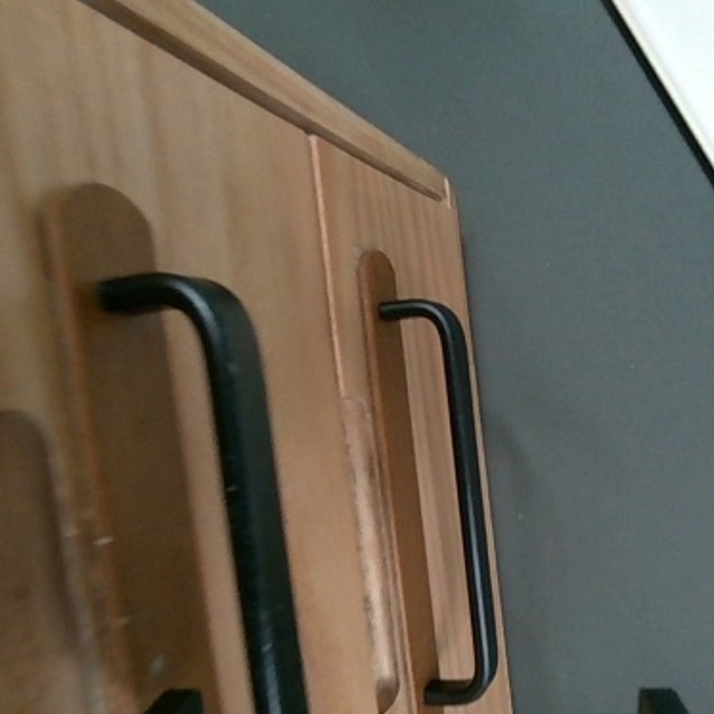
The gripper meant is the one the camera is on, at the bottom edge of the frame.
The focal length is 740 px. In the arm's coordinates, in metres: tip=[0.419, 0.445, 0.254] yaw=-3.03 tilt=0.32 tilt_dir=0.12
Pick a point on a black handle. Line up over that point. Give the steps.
Black handle: at (443, 690)
Going straight down, the gripper lands at: (596, 483)
Error right in the image ≈ -0.045 m
Error up in the image ≈ -0.066 m
Image right, in the arm's axes = (cos(yaw), sin(yaw)) = (cos(-3.03), sin(-3.03)) = (-0.994, -0.111)
Image up, in the arm's axes = (-sin(yaw), cos(yaw)) = (0.111, -0.994)
Move = error right · image right + error up · image up = -0.045 · (-0.994, -0.111) + (-0.066) · (0.111, -0.994) = (0.037, 0.071) m
Target = tip + move = (0.419, 0.445) + (0.037, 0.071) = (0.456, 0.516) m
Length of the move = √(0.037² + 0.071²) = 0.080 m
Already lined up (within 0.02 m)? 0.080 ≥ 0.02, so no
